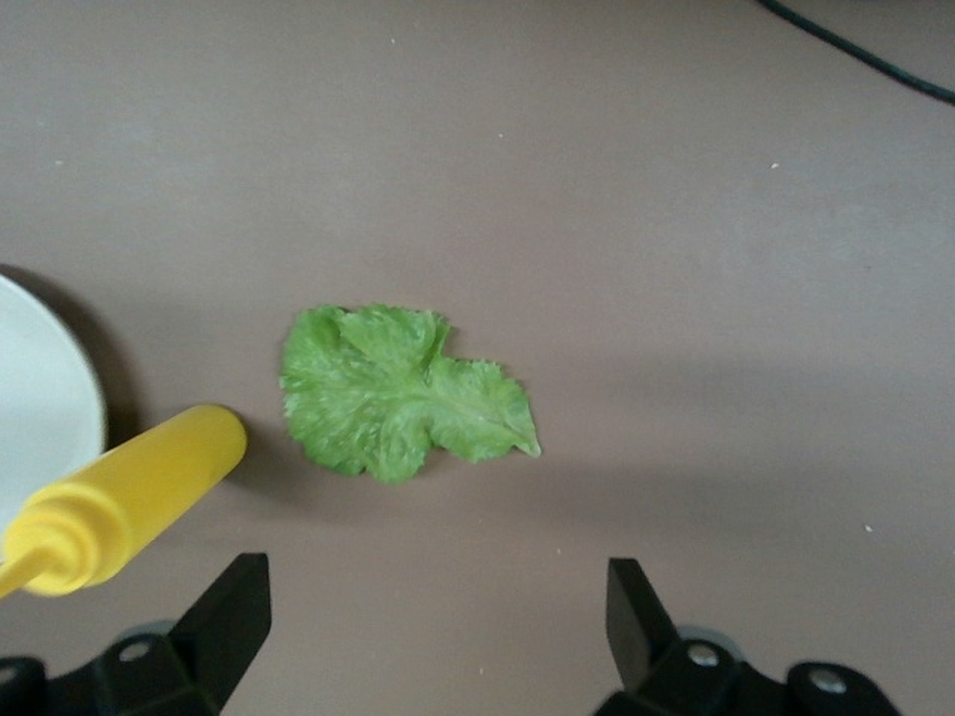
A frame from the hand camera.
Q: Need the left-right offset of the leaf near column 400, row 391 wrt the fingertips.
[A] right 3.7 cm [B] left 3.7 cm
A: B
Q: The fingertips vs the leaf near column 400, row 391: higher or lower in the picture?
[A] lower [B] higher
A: A
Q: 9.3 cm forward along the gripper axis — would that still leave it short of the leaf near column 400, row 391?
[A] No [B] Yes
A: B
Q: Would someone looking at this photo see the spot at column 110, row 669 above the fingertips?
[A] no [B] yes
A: A
